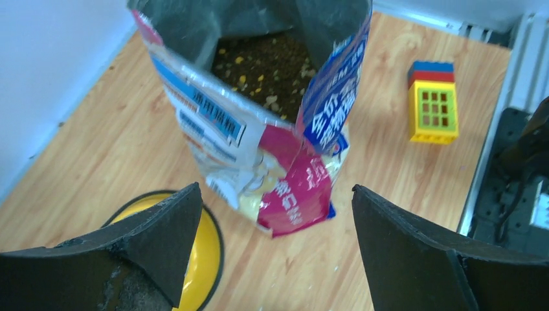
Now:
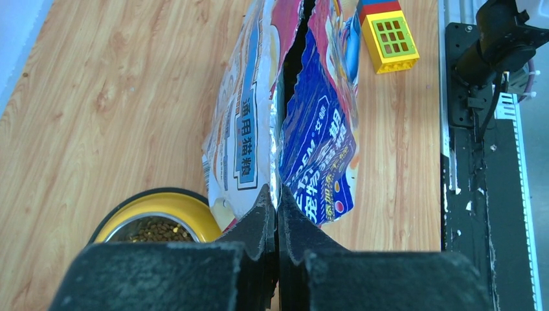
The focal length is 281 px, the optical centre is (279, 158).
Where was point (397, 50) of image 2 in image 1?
[436, 124]
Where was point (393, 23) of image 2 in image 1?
[441, 94]
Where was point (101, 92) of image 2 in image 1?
[159, 95]
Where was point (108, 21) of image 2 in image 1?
hidden
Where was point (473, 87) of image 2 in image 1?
[513, 182]
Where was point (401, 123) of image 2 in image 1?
[419, 197]
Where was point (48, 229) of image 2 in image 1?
[86, 196]
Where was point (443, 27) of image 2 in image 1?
[501, 110]
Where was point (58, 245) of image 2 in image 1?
[88, 212]
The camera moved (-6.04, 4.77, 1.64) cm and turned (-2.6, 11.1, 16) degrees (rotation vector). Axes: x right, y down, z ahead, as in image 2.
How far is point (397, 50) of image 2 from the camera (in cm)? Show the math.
Same point in image 1: (436, 124)
Lens distortion: small
Corrected for the turn = (436, 124) rotated by (2.6, -11.1, -16) degrees = (357, 82)
Shift in x = 357 - 397 = -40 px
Pixels from centre = 357 - 279 = 78 px
Depth = (focal length · move right - pixels from centre · move ahead) / shift = (281 · (-6.04) - 78 · 1.64) / (-40) = (-1697.24 - 127.92) / (-40) = -1825.16 / (-40) = 45.6 cm
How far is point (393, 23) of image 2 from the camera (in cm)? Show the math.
Same point in image 1: (441, 94)
Lens distortion: small
Corrected for the turn = (441, 94) rotated by (2.6, -11.1, -16) degrees = (354, 54)
Shift in x = 354 - 393 = -39 px
Pixels from centre = 354 - 279 = 75 px
Depth = (focal length · move right - pixels from centre · move ahead) / shift = (281 · (-6.04) - 75 · 1.64) / (-39) = (-1697.24 - 123) / (-39) = -1820.24 / (-39) = 46.7 cm
